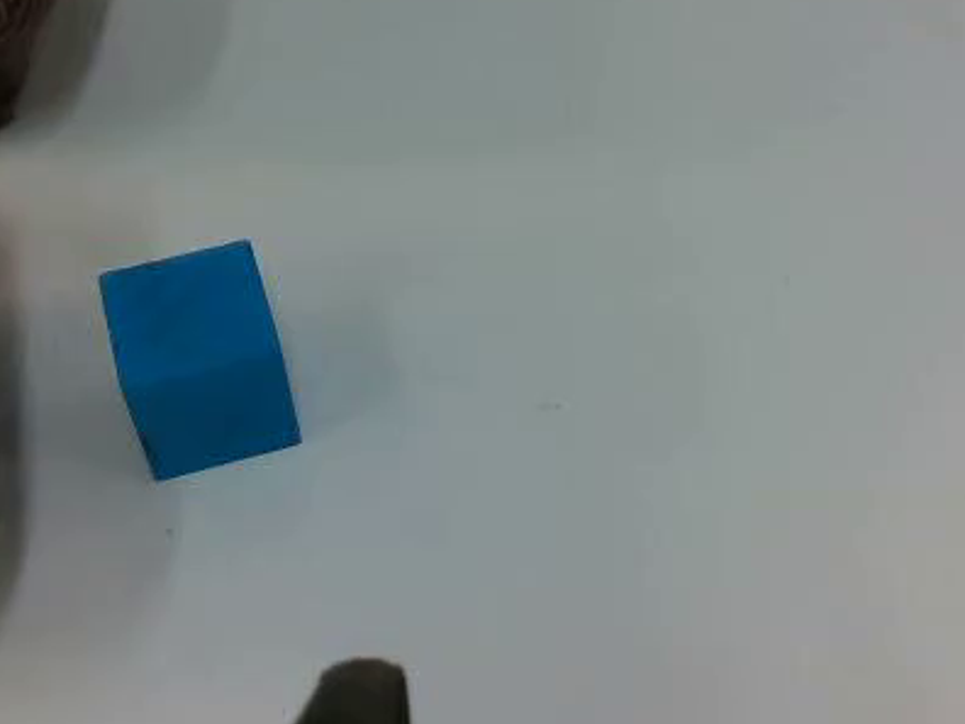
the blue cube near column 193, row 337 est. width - 5 centimetres
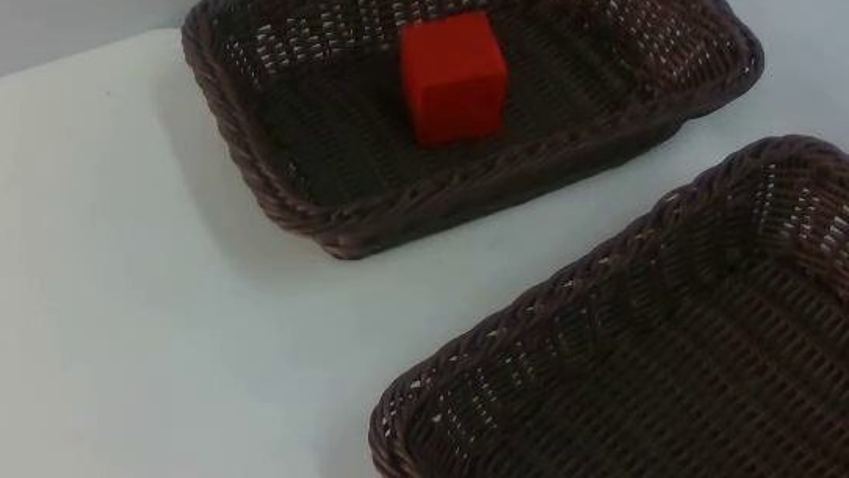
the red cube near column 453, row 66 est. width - 6 centimetres
